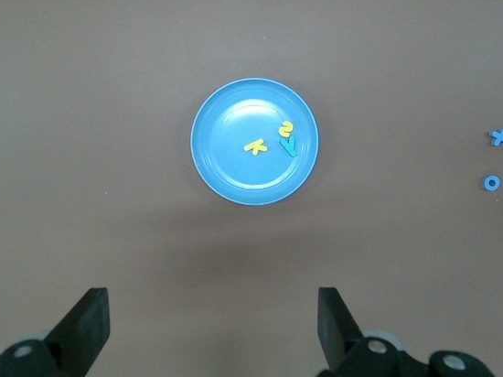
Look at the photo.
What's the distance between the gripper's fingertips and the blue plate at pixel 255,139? roughly 16.3in
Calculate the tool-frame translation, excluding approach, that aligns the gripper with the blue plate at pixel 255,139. right by 1.5in, up by 2.4in
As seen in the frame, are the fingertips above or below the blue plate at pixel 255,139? below
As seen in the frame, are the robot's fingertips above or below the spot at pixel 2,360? above
